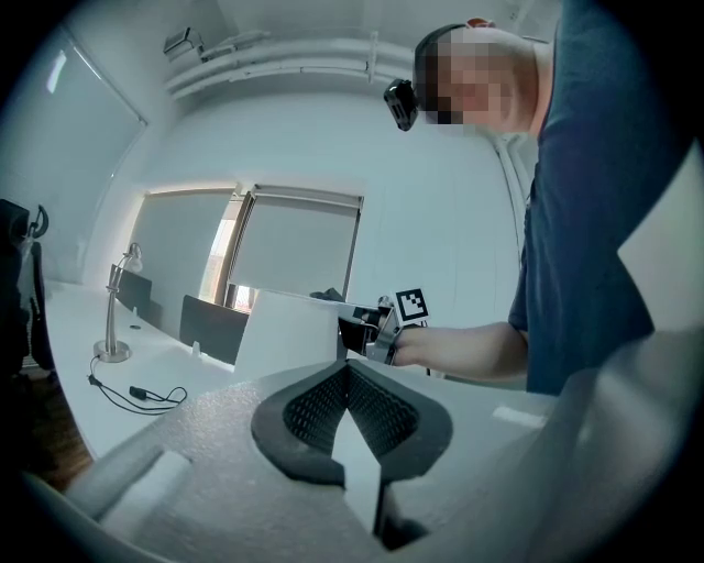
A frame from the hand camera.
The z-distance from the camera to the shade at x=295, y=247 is 93.5 cm.
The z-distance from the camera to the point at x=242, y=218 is 97.3 cm.
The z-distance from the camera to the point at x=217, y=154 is 83.7 cm.
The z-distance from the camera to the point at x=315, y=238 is 94.2 cm.
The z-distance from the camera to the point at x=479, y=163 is 94.6 cm.
